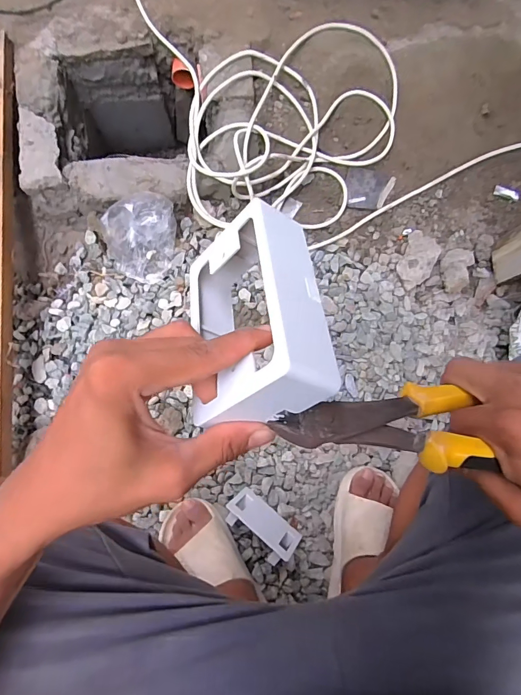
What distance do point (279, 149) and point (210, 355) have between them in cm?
77.9

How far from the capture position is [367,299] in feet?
2.531

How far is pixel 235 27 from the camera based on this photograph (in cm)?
80.0

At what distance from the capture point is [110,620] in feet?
0.938

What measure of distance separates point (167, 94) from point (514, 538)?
3.601 feet

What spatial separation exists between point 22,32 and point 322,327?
1144mm

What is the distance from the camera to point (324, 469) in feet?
2.198

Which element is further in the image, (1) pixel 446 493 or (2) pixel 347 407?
(1) pixel 446 493

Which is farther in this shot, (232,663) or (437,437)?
(232,663)

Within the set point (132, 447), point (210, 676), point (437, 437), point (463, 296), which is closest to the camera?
point (132, 447)

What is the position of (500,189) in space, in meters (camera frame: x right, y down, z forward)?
(0.501, -0.331, 0.807)

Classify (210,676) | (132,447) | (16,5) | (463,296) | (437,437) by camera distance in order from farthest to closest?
1. (16,5)
2. (463,296)
3. (210,676)
4. (437,437)
5. (132,447)

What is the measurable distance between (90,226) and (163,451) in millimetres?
787

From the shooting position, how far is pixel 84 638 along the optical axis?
0.276 metres

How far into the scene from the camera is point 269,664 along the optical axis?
30.0 centimetres

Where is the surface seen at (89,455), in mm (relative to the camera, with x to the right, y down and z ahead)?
(-76, 48, 170)

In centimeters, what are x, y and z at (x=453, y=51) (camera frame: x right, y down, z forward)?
(42.0, -64.2, 83.8)

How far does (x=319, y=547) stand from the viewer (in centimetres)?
62.4

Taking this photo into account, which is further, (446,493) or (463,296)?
(463,296)

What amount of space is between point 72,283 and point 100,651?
0.708 m

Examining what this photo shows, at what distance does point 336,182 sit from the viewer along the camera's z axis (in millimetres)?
828

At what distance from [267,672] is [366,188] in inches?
32.37

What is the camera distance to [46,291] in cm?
81.0
